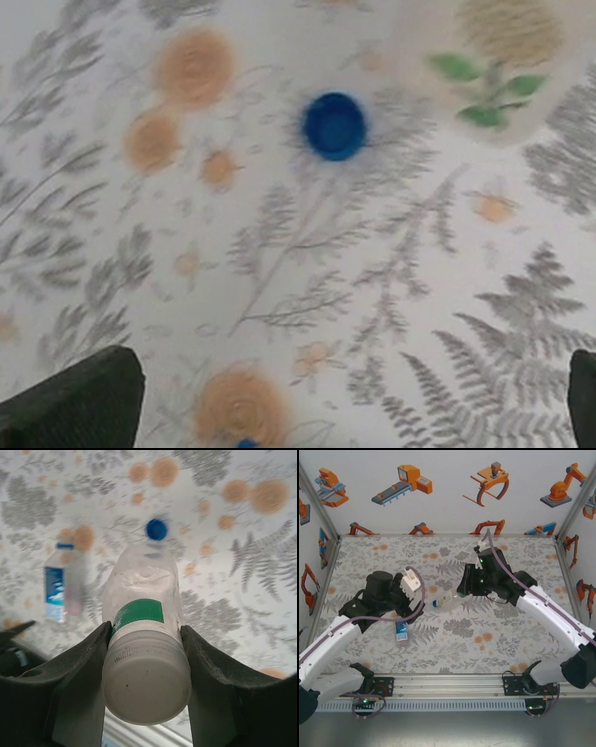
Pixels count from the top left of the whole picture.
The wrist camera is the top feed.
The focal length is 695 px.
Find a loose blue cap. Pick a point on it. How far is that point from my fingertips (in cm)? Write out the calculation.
Where the fingertips would meet: at (351, 363), depth ~ 14.9 cm
Loose blue cap: at (337, 126), depth ~ 32.7 cm
Forward = object depth - fingertip depth = 32.7 - 14.9 = 17.8 cm
Right of the fingertips ~ -0.5 cm
Down from the fingertips ~ -8.9 cm
Total distance = sqrt(forward**2 + right**2 + down**2) = sqrt(17.8**2 + (-0.5)**2 + (-8.9)**2) = 19.9 cm
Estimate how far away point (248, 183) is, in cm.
33.7
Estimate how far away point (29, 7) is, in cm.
36.0
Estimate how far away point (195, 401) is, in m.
0.33
